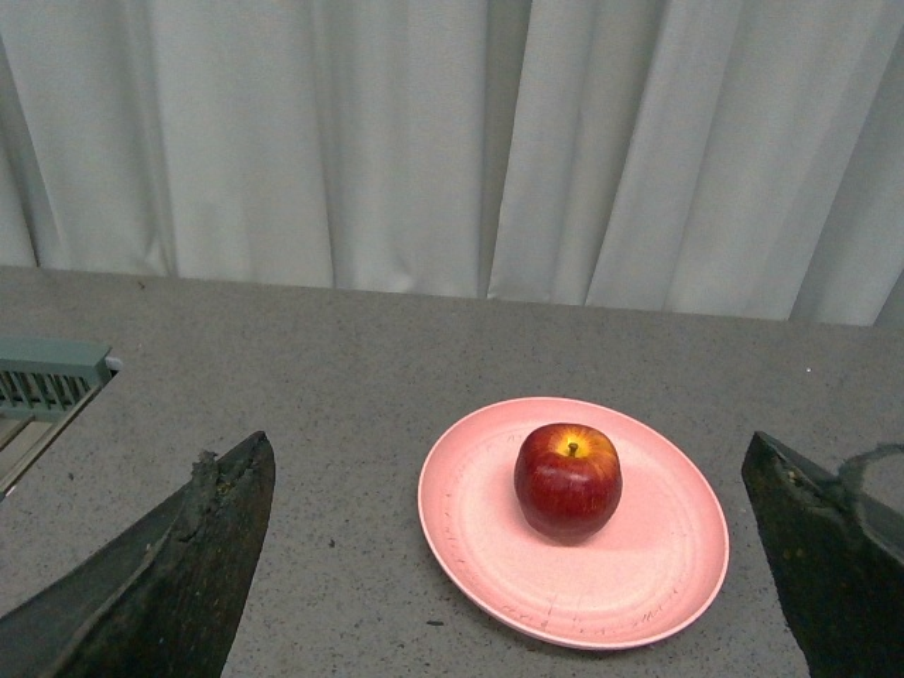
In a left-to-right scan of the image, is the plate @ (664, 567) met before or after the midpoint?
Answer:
After
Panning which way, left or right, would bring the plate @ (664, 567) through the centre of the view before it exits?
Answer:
Right
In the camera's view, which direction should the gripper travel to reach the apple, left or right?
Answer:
Right
